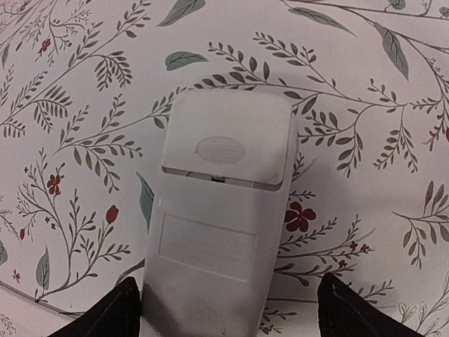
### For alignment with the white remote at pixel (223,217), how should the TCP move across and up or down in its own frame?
0.2 cm left / 3.4 cm up.

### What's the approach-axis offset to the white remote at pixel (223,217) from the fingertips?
Approx. 0.7 cm.

